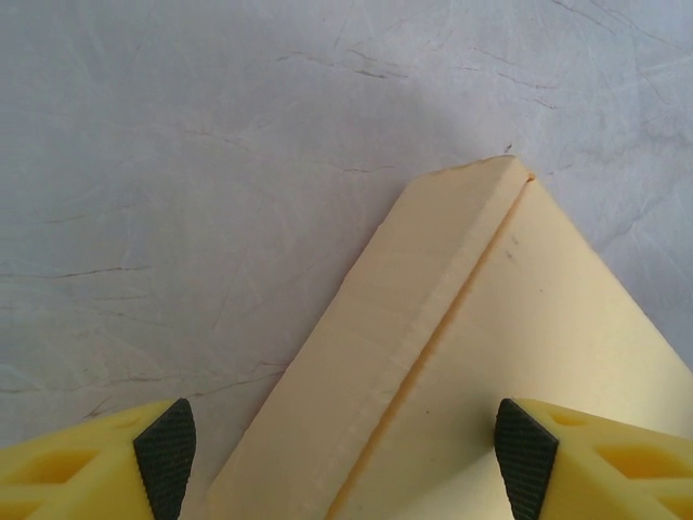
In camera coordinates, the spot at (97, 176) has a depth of 91 mm.
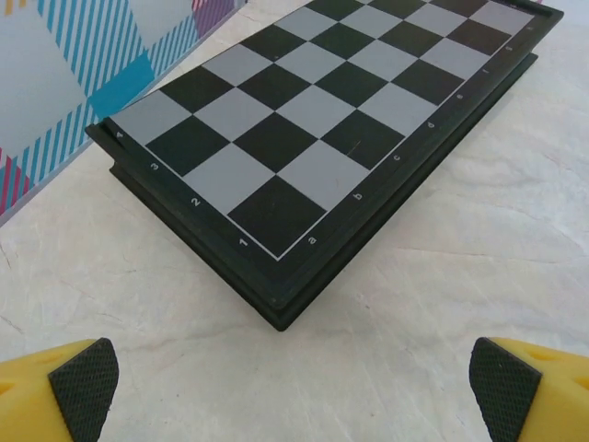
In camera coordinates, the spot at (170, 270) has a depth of 226 mm.
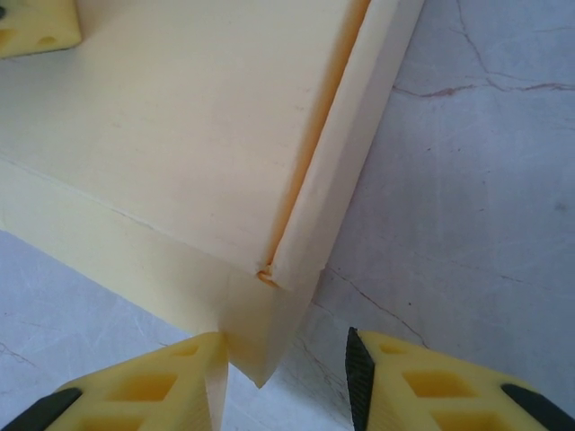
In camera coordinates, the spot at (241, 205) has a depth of 76 mm.
